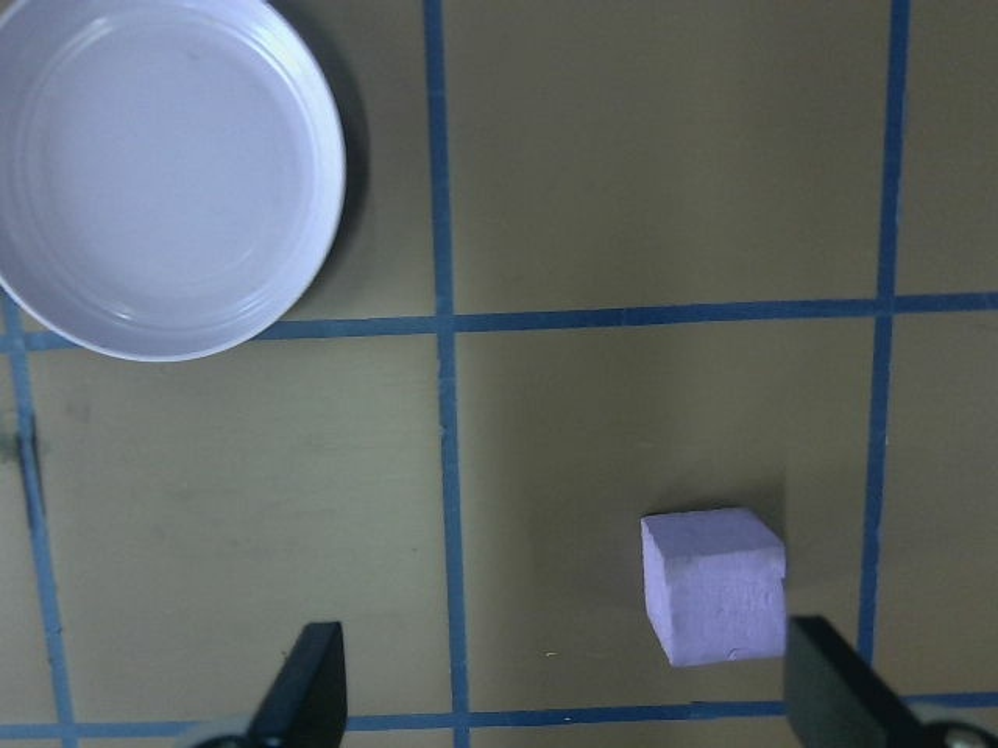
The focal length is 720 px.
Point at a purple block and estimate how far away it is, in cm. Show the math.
Position in the image: (714, 564)
Edge pixels: (710, 512), (721, 661)
Span in the image = sqrt((721 - 710)^2 + (661 - 512)^2) = 149 px
Physical span ≈ 7.8 cm
Depth = focal length * physical span / span in the image = 720 * 7.8 / 149 = 37.7 cm
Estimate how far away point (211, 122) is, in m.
0.38
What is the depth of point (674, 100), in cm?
37.9
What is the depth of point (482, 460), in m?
0.41
